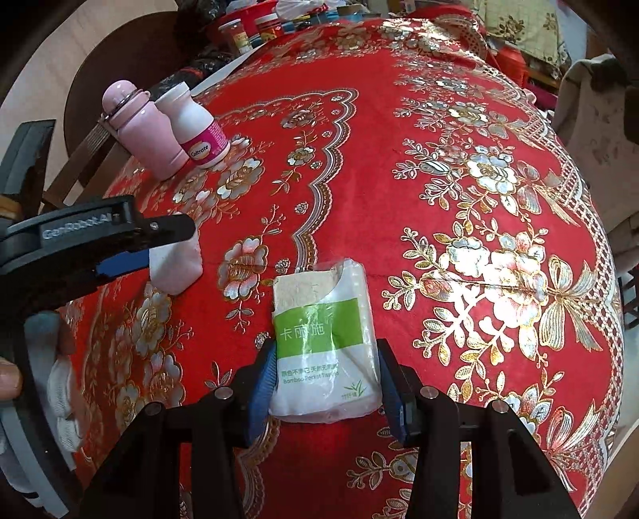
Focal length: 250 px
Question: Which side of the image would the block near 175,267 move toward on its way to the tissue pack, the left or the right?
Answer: right

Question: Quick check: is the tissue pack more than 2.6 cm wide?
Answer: yes

